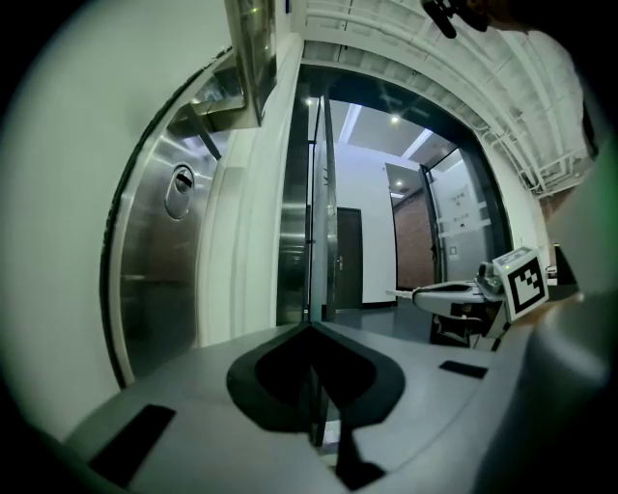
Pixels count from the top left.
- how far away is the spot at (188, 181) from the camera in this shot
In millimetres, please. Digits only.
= 81
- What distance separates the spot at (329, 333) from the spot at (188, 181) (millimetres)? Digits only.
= 144
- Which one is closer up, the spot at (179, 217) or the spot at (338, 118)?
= spot at (179, 217)
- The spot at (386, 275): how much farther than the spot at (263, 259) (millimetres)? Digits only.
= 3004
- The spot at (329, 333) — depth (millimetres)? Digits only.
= 89
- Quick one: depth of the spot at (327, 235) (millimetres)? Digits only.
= 478
